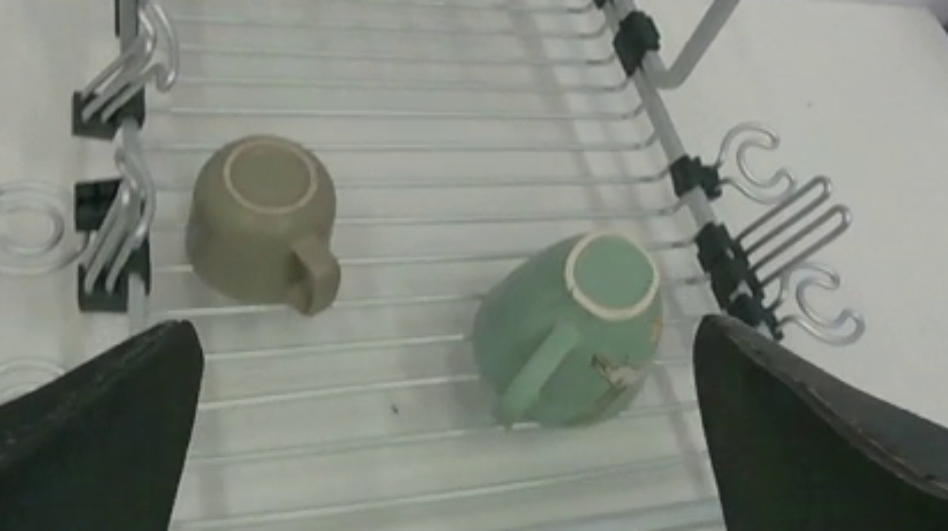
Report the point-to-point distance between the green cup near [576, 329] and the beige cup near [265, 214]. The actual distance between the green cup near [576, 329] and the beige cup near [265, 214] is close to 13.9 cm.
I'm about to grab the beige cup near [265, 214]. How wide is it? For the beige cup near [265, 214], the width is 6.2 cm.
